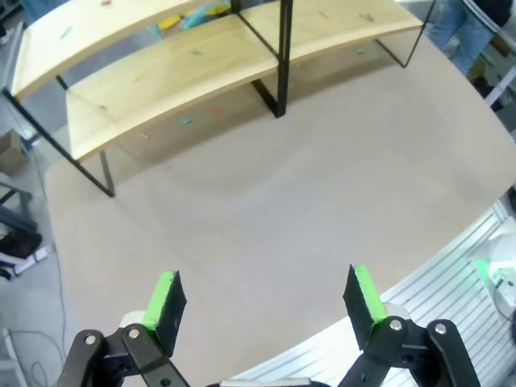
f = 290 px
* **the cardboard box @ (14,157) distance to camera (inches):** 62
